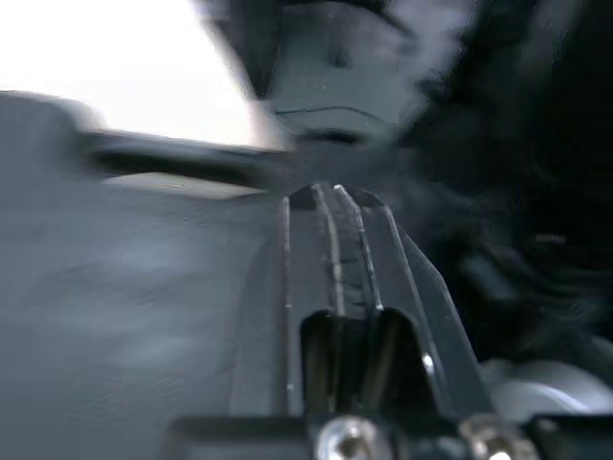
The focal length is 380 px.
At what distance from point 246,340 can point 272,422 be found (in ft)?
0.040

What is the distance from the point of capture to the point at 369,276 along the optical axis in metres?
0.064

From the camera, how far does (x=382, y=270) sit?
65 mm

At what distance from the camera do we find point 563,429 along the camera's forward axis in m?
0.053

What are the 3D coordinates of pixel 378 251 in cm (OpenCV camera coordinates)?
(1.3, 0.4, 6.8)

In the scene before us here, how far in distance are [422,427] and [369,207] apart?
41 mm

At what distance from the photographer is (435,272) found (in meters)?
0.067

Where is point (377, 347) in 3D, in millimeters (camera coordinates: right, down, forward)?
(12, 19, 62)

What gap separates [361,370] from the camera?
0.064 meters

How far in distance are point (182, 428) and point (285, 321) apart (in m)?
0.020

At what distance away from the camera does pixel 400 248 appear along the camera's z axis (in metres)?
0.069

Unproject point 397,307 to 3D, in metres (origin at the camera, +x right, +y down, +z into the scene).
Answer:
(0.014, 0.012, 0.060)

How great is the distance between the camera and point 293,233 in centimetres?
6.9

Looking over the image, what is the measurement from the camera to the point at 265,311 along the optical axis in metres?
0.060

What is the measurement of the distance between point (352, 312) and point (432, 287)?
0.015m

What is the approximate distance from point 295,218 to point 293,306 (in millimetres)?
20

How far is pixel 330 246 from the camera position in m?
0.068
